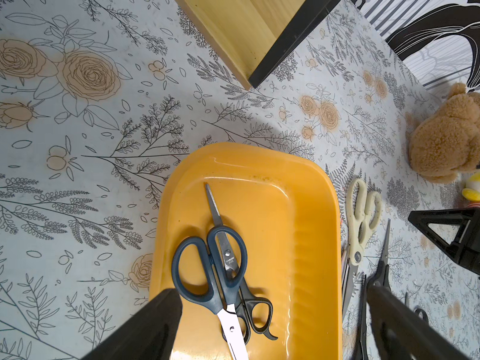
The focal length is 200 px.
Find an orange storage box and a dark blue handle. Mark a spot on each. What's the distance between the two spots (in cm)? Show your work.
Orange storage box: at (273, 190), depth ~ 24.1 cm
Dark blue handle: at (209, 299), depth ~ 18.0 cm
Difference across the image ~ 10.5 cm
Depth difference = 24.1 - 18.0 = 6.1 cm
Straight-line distance = sqrt(difference across the image**2 + depth difference**2) = sqrt(10.5**2 + 6.1**2) = 12.1 cm
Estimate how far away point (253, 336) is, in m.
0.208
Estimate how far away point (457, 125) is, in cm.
35.6
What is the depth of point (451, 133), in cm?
35.5
